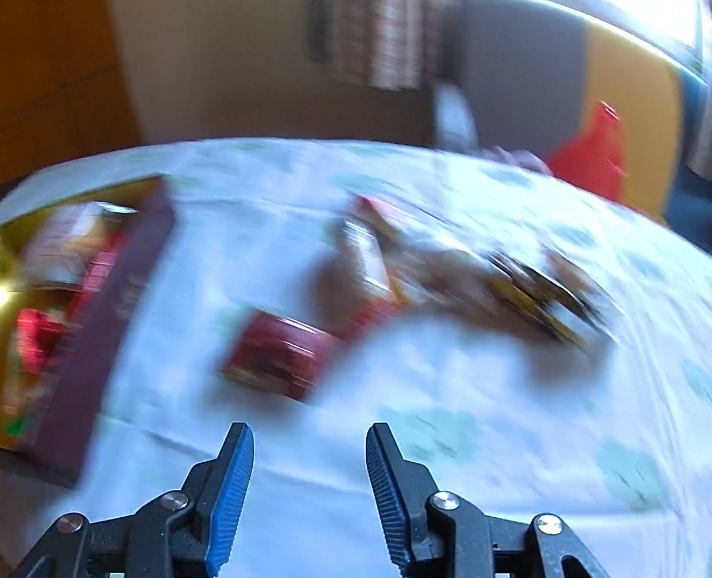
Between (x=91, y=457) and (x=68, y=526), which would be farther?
(x=91, y=457)

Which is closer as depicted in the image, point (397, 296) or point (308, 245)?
point (397, 296)

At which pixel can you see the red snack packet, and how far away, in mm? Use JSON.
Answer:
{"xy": [278, 357], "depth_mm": 183}

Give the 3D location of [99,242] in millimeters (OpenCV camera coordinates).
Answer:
(-215, -47, 249)

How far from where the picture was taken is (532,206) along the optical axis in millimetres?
366

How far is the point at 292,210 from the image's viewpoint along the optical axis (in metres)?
0.334

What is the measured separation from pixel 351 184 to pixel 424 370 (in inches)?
9.14

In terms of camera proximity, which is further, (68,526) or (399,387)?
(399,387)

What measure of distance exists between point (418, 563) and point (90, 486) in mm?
187

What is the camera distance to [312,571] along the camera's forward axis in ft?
0.405

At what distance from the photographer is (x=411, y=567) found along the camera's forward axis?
5.8cm

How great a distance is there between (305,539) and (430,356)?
0.430ft

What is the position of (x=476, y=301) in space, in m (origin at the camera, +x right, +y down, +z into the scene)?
(0.084, 0.007, 0.241)

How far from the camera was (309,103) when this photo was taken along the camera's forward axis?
1264 mm

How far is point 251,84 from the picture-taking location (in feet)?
4.078

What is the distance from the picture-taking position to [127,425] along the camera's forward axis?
0.167 metres

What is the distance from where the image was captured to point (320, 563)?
5.00 inches

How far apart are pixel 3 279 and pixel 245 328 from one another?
36.8 cm
